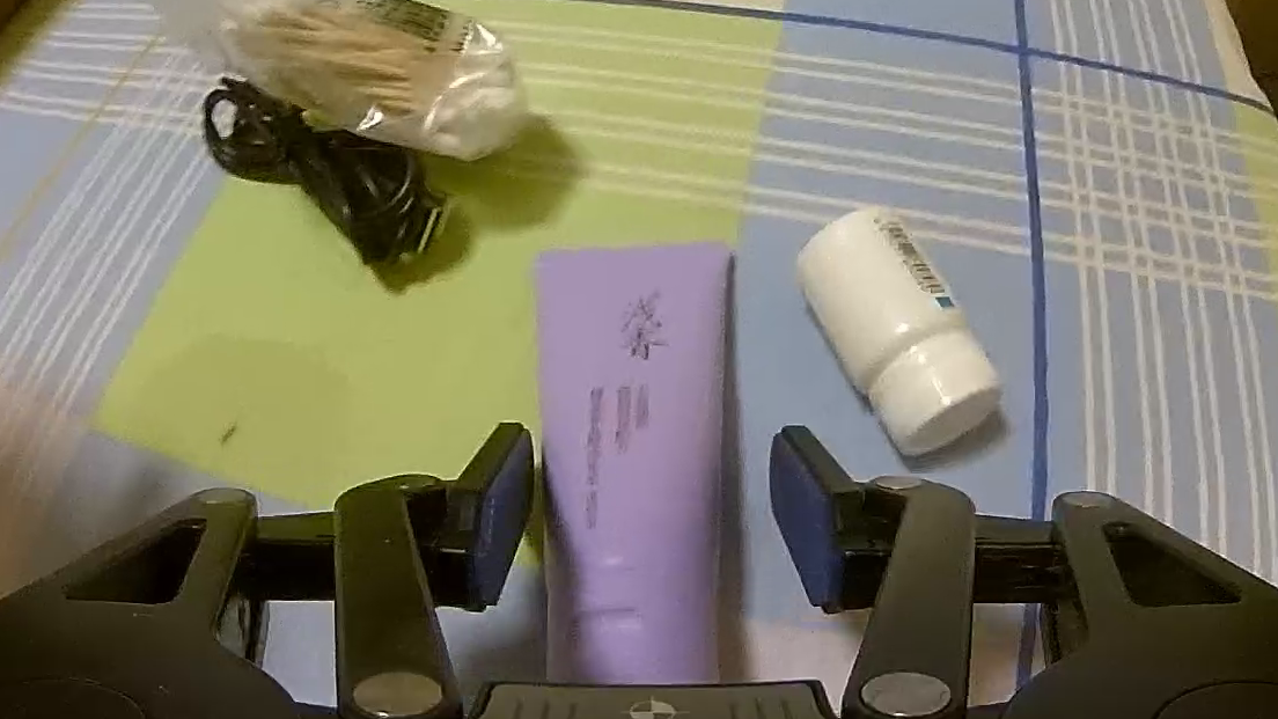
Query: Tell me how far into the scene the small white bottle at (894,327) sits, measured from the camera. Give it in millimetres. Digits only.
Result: 162
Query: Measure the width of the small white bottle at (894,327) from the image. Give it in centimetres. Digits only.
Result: 2.6
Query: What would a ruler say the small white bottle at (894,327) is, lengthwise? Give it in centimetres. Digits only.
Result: 5.0
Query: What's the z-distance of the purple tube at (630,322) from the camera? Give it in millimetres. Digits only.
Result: 148
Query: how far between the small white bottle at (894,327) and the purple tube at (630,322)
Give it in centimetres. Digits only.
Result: 5.2
